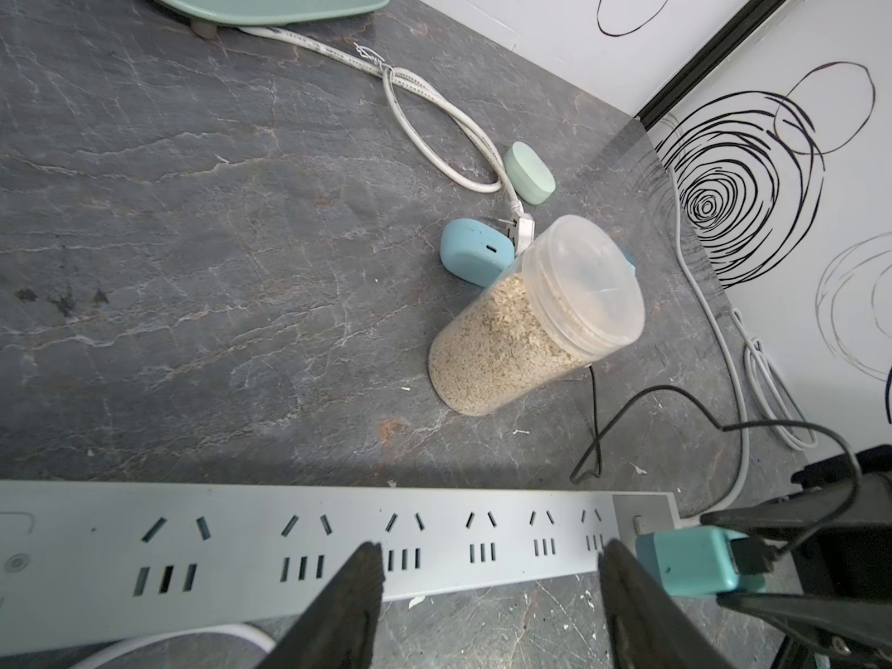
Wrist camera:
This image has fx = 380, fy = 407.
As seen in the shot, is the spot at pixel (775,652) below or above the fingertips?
below
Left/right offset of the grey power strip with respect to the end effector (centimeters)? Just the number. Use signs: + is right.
-12.4
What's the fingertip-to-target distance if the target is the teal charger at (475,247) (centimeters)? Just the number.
20.4
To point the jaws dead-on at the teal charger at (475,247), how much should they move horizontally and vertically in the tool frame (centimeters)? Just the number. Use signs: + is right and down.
-1.0, -2.1
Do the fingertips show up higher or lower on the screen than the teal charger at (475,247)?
lower
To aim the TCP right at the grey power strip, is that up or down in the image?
down
